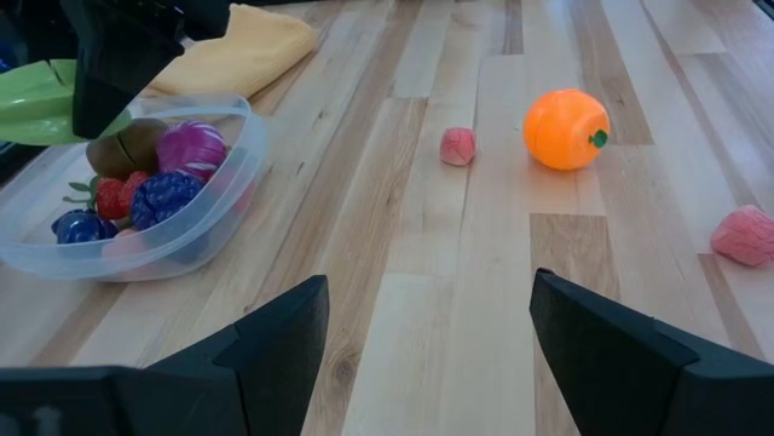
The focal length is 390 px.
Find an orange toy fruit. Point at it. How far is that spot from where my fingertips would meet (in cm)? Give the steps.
Where the fingertips would meet: pixel (427, 291), depth ≈ 11.0 cm
Orange toy fruit: pixel (565, 120), depth ≈ 25.9 cm
Forward = object depth - fingertip depth = 25.9 - 11.0 = 14.9 cm
Right of the fingertips ≈ 10.6 cm
Down from the fingertips ≈ -8.7 cm
Total distance = √(forward² + right² + down²) = √(14.9² + 10.6² + (-8.7)²) = 20.2 cm
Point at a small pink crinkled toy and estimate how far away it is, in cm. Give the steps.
Location: (743, 235)
Opposite edges: (742, 206), (742, 263)
Span in pixels = 263 - 206 = 57 px
Actual span ≈ 3.1 cm
Distance = focal length · actual span / span in pixels = 390 · 3.1 / 57 = 21.2 cm
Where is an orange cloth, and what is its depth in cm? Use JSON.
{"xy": [235, 62], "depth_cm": 44.2}
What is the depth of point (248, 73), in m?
0.427
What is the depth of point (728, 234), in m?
0.214
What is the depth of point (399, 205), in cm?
29.0
